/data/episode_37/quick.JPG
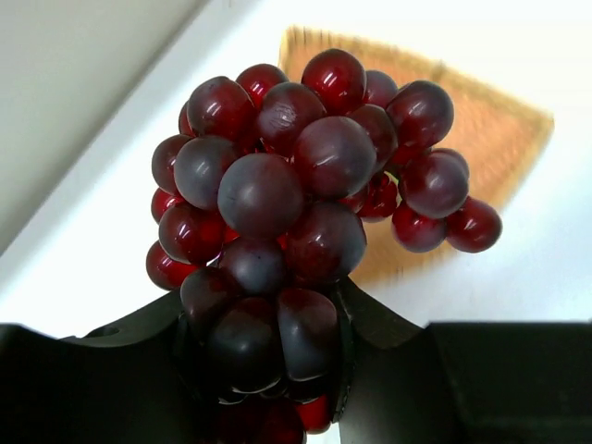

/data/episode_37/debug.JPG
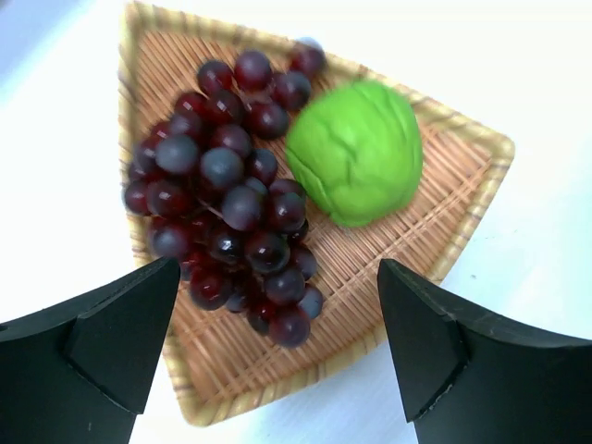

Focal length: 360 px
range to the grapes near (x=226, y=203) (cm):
16
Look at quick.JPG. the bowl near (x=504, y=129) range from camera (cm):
29
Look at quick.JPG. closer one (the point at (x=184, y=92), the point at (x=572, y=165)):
point at (x=572, y=165)
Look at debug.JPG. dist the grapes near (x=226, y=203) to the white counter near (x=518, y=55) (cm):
23
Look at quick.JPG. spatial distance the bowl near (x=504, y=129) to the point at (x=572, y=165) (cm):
7
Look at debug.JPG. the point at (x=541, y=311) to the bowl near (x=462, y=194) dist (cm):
9
